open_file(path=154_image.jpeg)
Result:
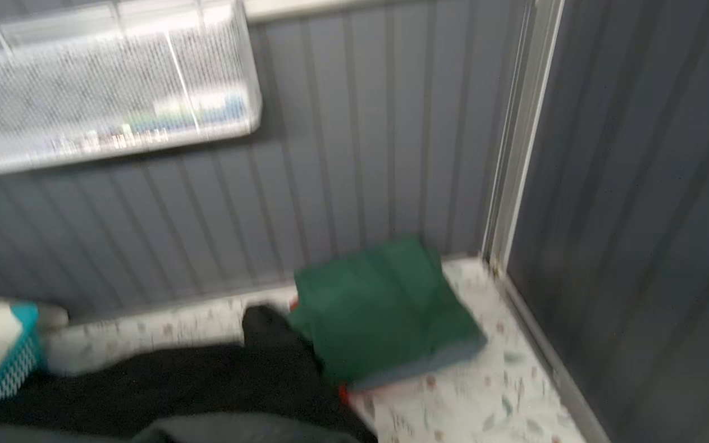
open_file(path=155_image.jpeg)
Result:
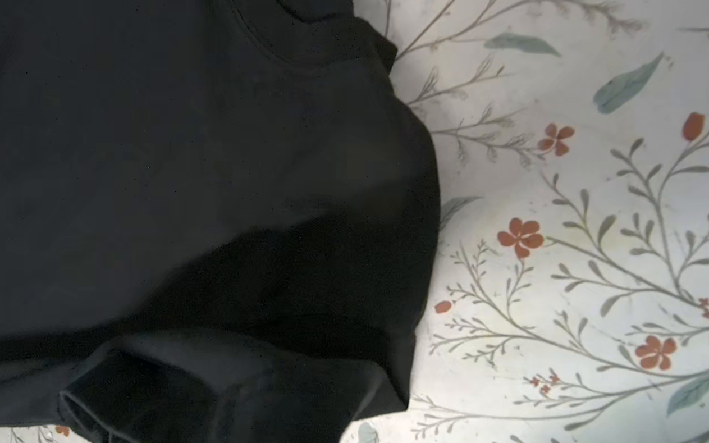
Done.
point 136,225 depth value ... 21.5 cm
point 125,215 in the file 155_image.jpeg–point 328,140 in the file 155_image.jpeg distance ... 12.8 cm
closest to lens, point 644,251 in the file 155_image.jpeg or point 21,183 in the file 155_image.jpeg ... point 644,251 in the file 155_image.jpeg
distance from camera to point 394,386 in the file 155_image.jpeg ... 19.8 cm
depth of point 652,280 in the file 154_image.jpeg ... 42.3 cm
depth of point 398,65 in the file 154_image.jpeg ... 56.9 cm
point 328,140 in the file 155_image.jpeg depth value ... 19.8 cm
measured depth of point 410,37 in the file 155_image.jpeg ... 20.8 cm
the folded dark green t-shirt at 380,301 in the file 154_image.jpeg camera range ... 55.9 cm
